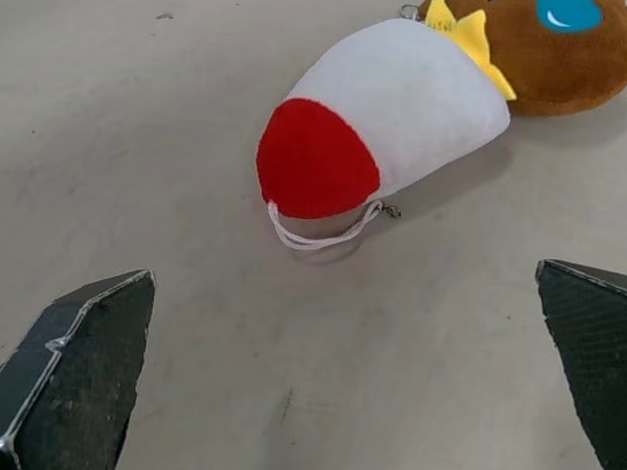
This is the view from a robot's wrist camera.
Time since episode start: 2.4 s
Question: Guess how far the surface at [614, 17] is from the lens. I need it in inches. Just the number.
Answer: 8.3

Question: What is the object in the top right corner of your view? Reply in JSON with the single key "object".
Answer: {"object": "brown plush toy"}

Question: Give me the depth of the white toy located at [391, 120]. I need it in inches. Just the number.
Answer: 7.1

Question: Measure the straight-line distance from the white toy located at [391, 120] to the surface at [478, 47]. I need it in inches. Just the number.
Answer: 2.3

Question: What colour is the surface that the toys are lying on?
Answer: Greyish beige

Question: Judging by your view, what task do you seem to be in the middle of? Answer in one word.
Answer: Grasping

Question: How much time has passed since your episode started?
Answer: 2.4 seconds

